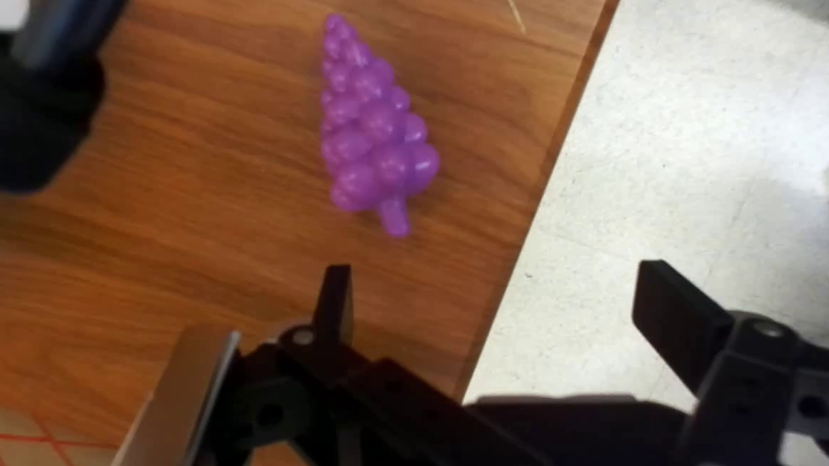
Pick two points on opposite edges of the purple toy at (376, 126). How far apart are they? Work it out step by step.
Real span ≈ 3.8 cm
Opposite edges: (321, 126), (425, 126)
Apparent span = 425 - 321 = 104 px
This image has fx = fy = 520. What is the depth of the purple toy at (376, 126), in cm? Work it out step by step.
Distance = focal length × real span / apparent span = 520 × 3.8 / 104 = 19.0 cm
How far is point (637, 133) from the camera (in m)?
0.96
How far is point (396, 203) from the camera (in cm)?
18.8
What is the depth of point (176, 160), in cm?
23.1
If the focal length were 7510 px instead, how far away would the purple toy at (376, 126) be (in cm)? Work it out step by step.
Distance = focal length × real span / apparent span = 7510 × 3.8 / 104 = 274.4 cm
